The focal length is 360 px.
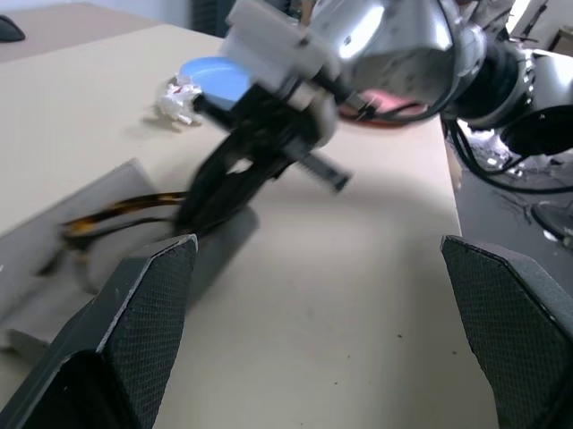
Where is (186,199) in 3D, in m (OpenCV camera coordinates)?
(-0.064, -0.010, 0.224)

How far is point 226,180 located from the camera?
221 millimetres

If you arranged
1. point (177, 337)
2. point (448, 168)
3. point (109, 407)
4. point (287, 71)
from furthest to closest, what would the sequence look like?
point (448, 168) > point (287, 71) > point (177, 337) > point (109, 407)

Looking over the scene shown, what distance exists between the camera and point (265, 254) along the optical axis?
0.885 feet

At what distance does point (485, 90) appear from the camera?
278mm

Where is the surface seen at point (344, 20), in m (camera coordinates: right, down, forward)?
(0.033, -0.116, 0.206)

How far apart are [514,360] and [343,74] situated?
0.18m

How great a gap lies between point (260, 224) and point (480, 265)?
0.731 feet

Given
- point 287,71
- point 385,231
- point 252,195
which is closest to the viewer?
point 287,71

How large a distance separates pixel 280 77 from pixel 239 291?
5.41 inches

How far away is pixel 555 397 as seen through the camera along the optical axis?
2.37 inches

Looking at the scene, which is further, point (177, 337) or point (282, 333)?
point (282, 333)

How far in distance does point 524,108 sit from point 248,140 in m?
0.24

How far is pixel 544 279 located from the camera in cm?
6.9

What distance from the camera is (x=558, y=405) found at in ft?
0.20

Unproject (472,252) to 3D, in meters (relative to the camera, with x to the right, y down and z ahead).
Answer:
(0.046, 0.009, 0.087)

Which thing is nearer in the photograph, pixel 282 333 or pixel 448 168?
pixel 282 333

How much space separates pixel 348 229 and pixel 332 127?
0.12m

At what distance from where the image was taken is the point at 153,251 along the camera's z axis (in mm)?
80

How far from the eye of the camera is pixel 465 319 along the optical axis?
90 mm

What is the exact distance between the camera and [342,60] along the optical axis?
20.7cm

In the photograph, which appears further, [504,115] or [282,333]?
[504,115]

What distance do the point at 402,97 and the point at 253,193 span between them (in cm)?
14.8
